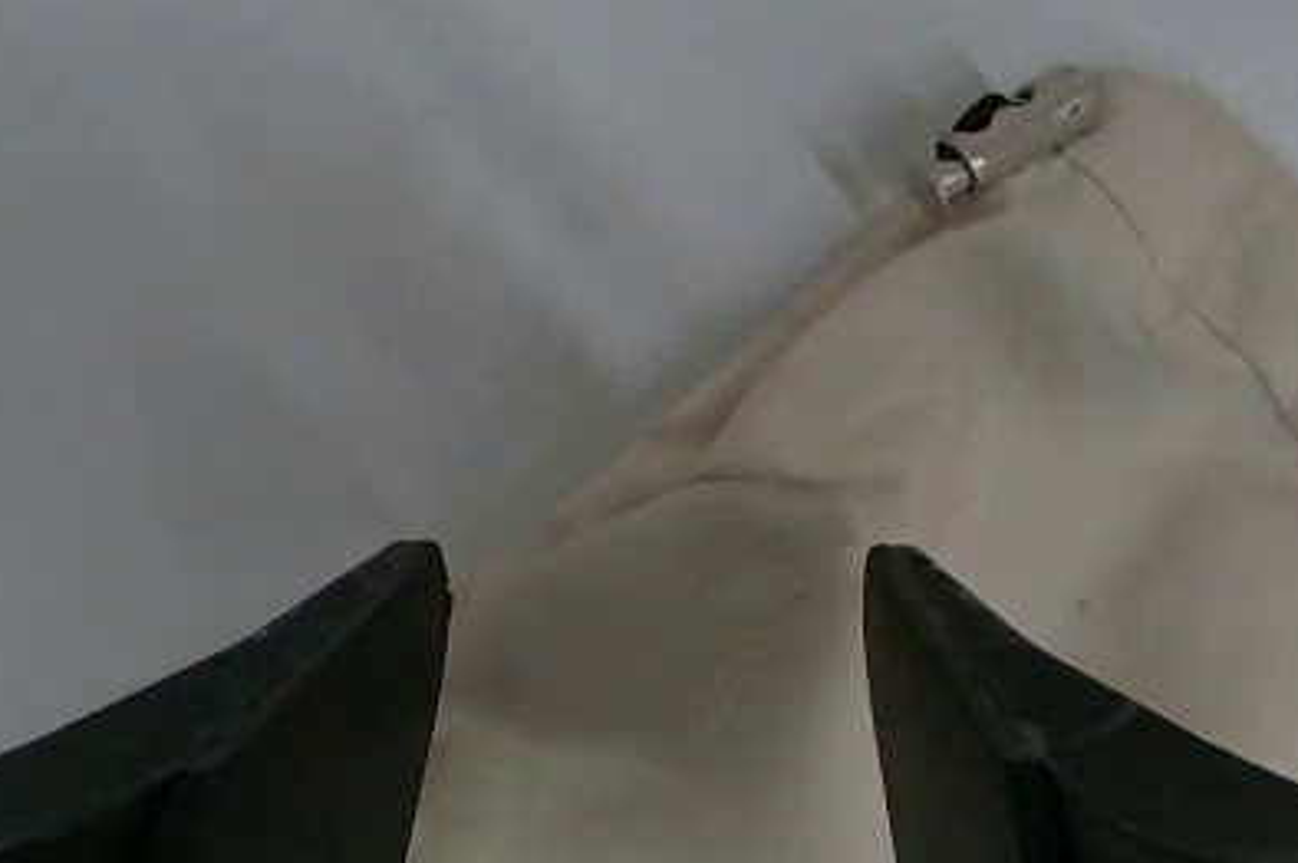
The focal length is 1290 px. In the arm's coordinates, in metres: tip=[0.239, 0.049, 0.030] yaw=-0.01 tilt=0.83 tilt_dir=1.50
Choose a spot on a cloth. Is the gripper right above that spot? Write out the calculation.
Cloth: at (1134, 396)
Spot straight below the gripper: (670, 561)
Offset right in the image ≈ 0.061 m
Offset up in the image ≈ 0.020 m
Image right, in the arm's axes = (cos(yaw), sin(yaw)) = (cos(-0.01), sin(-0.01)) = (1.000, -0.010)
Image up, in the arm's axes = (-sin(yaw), cos(yaw)) = (0.010, 1.000)
Move = offset right × image right + offset up × image up = 0.061 × (1.000, -0.010) + 0.020 × (0.010, 1.000) = (0.061, 0.019) m
New position = tip + move = (0.239, 0.049) + (0.061, 0.019) = (0.300, 0.068) m
Length of the move = √(0.061² + 0.019²) = 0.064 m
Lined up (within 0.02 m)? 0.064 ≥ 0.02, so no
